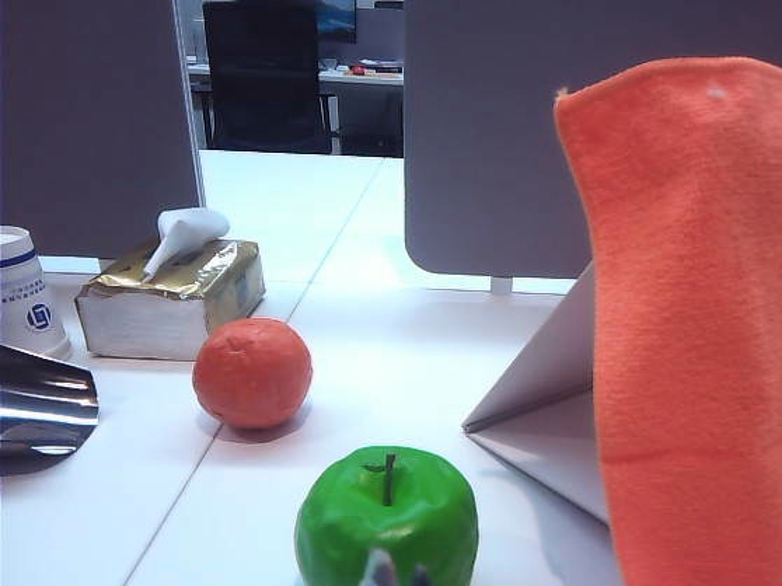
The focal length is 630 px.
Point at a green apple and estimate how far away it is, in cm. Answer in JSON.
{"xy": [388, 540], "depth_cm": 24.9}
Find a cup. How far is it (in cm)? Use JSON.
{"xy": [28, 293], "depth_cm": 46.6}
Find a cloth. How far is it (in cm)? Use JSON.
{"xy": [743, 366], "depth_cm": 24.4}
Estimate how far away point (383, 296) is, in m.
0.643
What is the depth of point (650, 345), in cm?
24.7
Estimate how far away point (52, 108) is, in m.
0.585
